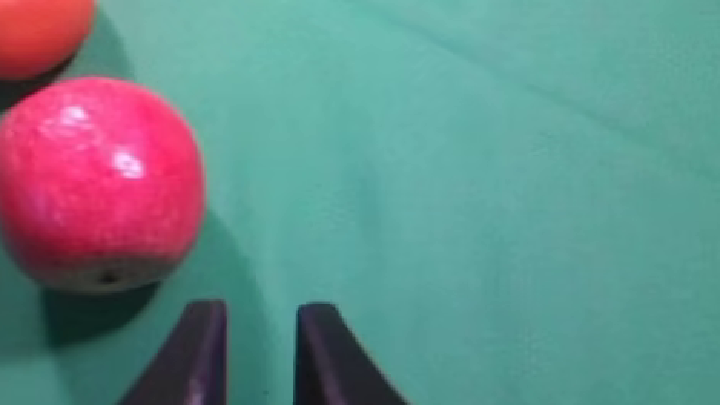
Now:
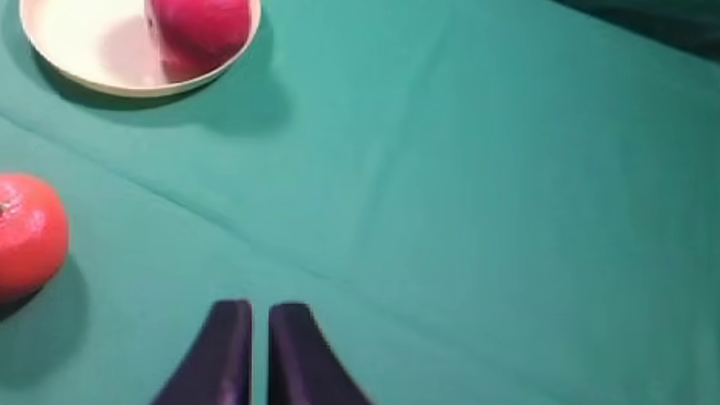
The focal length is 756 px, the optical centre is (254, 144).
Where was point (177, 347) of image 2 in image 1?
[240, 134]
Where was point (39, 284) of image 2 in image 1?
[62, 53]
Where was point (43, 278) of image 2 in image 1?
[66, 45]
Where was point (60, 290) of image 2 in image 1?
[94, 61]
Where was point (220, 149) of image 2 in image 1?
out of view
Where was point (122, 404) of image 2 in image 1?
hidden
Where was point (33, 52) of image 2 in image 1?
out of view
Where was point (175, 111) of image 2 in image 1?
out of view
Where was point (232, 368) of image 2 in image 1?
on the gripper
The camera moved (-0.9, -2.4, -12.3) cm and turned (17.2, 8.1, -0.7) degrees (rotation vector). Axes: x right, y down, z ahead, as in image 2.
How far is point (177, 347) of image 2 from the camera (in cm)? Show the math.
Match in image 1: (240, 134)
Lens distortion: small
With the camera's turn undone = (240, 134) rotated by (-17.2, -8.1, 0.7) degrees = (127, 368)
Disparity in x = 127 - 177 = -50 px
Pixels from centre = 127 - 254 = -127 px
Depth = (focal length × move right - pixels from centre × move ahead) / disparity = (756 × (-0.9) - (-127) × (-12.3)) / (-50) = (-680.4 - 1562.1) / (-50) = -2242.5 / (-50) = 44.9 cm
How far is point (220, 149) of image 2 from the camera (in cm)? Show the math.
Match in image 1: out of view, so can't triangulate
Estimated depth ≈ 53.5 cm
